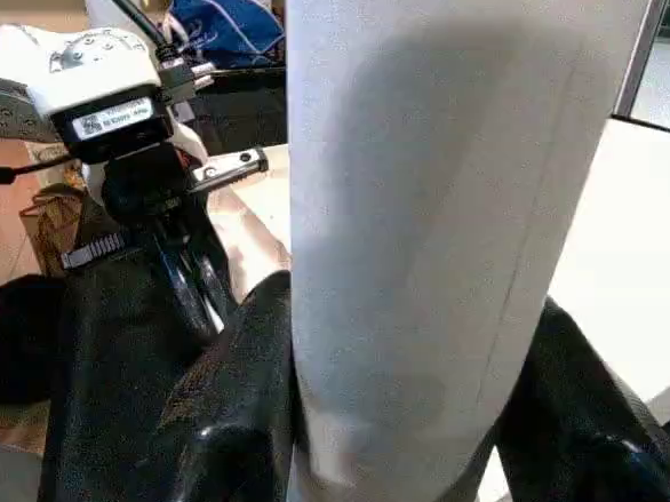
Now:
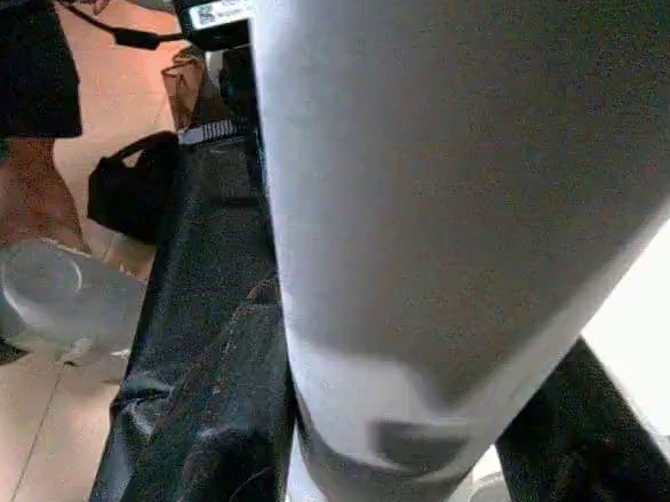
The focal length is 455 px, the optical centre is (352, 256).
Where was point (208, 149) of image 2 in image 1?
[99, 267]
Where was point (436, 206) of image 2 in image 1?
[391, 159]
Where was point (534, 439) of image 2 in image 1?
on the gripper
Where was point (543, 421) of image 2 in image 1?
on the gripper
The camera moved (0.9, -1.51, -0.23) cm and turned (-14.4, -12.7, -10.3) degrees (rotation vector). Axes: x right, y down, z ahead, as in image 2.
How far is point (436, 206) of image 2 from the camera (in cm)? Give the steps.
In image 1: (391, 159)
Lens distortion: small
With the camera's turn undone = (391, 159) rotated by (14.4, 12.7, 10.3) degrees = (536, 41)
Parallax in y = 41 - 206 = -165 px
Pixels from centre = 41 - 256 = -215 px
Depth = (focal length * move down - pixels from centre * move ahead) / parallax = (455 * (-1.51) - (-215) * (-0.23)) / (-165) = (-687.05 - 49.45) / (-165) = -736.5 / (-165) = 4.5 cm
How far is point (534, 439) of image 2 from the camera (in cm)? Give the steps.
In image 1: it moves with the camera, so can't triangulate
Depth ≈ 7.3 cm
